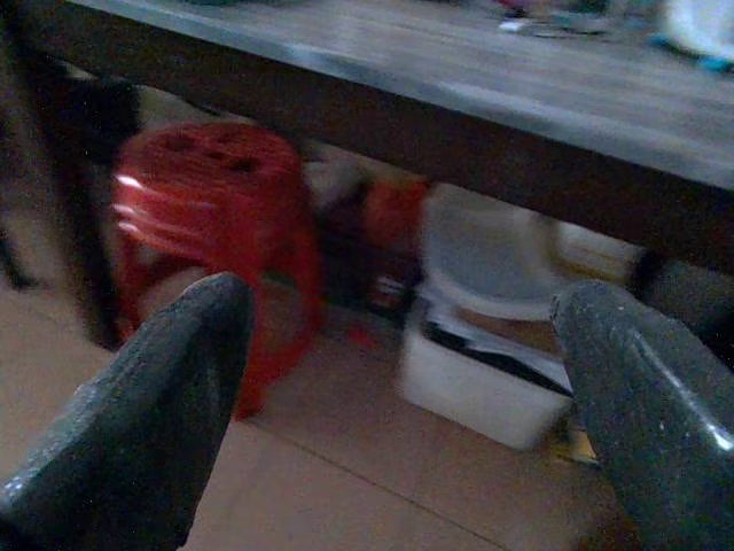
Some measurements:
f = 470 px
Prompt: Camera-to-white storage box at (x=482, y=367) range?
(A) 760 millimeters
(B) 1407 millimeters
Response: A

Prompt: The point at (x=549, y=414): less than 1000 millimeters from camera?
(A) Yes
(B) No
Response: A

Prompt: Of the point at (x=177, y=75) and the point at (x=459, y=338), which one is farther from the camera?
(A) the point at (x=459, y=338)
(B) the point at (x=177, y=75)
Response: A

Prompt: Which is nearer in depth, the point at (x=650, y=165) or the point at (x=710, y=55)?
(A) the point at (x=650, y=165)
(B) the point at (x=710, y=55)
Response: A

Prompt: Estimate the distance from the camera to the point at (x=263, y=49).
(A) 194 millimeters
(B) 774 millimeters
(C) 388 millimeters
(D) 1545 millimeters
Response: C

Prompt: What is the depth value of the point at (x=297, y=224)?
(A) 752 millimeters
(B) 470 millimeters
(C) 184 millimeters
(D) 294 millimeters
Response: A

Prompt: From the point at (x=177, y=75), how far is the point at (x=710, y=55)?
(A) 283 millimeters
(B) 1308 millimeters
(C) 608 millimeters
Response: C

